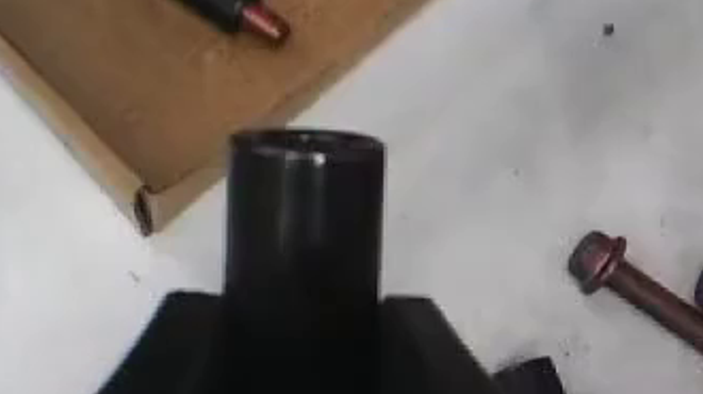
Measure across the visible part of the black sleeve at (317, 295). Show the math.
Physical size ≈ 1.7 cm
Opposite edges: (222, 293), (377, 297)
Size in pixels = √((377 - 222)² + (297 - 293)²) = 155 px
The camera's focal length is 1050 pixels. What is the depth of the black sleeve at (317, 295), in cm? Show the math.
Depth = focal length · physical size / size in pixels = 1050 · 1.7 / 155 = 11.5 cm
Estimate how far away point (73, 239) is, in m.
0.315
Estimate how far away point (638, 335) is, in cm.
31.4
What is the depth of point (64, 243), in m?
0.314
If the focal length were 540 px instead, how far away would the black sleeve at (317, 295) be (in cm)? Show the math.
Depth = focal length · physical size / size in pixels = 540 · 1.7 / 155 = 5.9 cm
